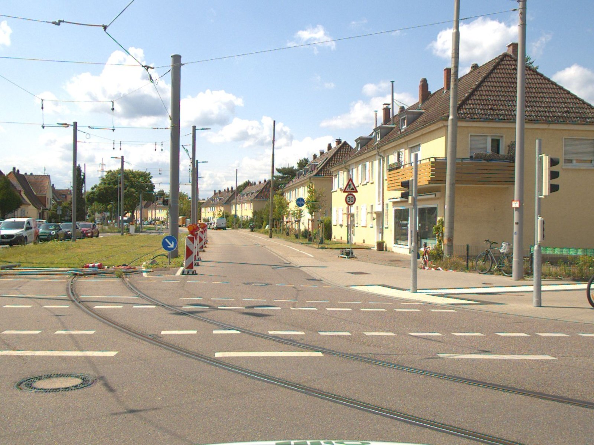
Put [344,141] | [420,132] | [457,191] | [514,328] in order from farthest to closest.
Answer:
[344,141] → [420,132] → [457,191] → [514,328]

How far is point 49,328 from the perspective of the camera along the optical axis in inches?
344

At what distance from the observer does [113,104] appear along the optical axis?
26.1 meters

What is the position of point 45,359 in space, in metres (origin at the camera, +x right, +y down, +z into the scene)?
(-2.81, 1.46, 6.67)

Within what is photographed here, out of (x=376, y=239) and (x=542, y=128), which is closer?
(x=542, y=128)

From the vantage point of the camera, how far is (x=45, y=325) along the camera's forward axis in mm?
9028

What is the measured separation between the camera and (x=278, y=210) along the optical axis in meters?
71.9

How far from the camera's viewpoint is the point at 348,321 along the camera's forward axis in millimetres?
10124

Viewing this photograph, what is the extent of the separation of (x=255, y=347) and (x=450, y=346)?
2.60 metres

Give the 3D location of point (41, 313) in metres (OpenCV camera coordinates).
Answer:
(-4.30, 1.47, 10.07)

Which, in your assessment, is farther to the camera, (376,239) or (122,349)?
(376,239)

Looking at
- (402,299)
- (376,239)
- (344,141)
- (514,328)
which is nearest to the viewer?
(514,328)

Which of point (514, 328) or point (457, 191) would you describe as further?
point (457, 191)

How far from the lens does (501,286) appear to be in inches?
658

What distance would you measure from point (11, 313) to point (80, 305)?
1.57 meters

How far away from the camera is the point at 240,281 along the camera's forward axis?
17799mm

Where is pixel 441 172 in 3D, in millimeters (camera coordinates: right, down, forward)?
(6539, -2157, 27066)

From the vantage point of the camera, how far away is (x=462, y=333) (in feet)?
30.2

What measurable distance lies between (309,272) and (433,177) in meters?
10.6

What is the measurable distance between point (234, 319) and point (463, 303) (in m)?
5.90

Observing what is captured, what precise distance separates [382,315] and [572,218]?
21.5 meters

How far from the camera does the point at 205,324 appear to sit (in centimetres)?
937

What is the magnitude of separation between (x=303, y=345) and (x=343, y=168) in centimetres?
4357
